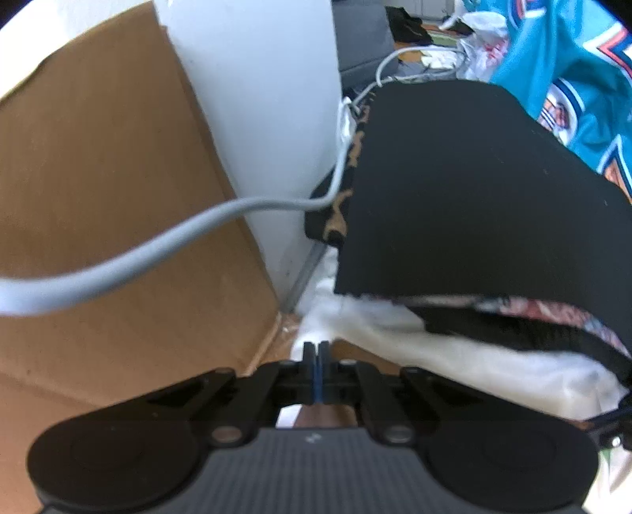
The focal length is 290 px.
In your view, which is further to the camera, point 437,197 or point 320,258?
point 320,258

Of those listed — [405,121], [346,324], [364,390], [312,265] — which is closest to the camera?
[364,390]

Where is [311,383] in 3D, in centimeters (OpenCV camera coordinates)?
(-0.1, 3.5, 9.6)

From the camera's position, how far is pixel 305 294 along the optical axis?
0.231 meters

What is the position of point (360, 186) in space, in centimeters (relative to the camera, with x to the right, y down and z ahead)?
(2.6, -5.2, 15.9)

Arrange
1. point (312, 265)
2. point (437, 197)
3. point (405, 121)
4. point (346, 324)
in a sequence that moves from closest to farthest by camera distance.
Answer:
1. point (437, 197)
2. point (405, 121)
3. point (346, 324)
4. point (312, 265)

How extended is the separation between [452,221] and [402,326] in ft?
0.308

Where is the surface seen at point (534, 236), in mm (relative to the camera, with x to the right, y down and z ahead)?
(100, -20, 105)

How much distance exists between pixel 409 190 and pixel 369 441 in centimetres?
12.2

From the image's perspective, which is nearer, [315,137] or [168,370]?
[168,370]

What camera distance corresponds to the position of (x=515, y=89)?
21.0 cm

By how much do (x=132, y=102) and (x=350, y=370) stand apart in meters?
0.129

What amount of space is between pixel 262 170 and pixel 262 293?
0.268 feet

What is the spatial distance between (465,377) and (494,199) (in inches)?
4.52

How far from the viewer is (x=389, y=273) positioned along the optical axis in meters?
0.130

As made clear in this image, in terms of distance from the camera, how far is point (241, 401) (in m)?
0.074

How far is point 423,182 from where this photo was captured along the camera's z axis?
0.457 ft

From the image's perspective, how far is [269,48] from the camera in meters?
0.143

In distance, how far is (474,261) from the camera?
11.2 cm

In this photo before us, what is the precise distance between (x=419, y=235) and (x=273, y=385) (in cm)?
9.1

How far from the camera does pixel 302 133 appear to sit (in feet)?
0.647

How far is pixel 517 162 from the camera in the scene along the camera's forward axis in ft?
0.427

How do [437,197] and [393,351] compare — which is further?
[393,351]
